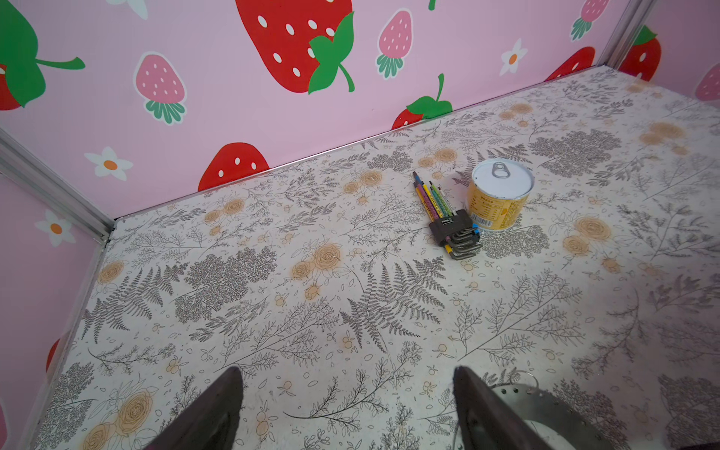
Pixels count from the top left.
In tool terms, how much left/right and up/down until the tool tip points at the white lid (cm)?
right: 21.0, then up: 0.2
What's the forward offset of the white lid from the fingertips along the tool axis (cm)? Number only.
26.7
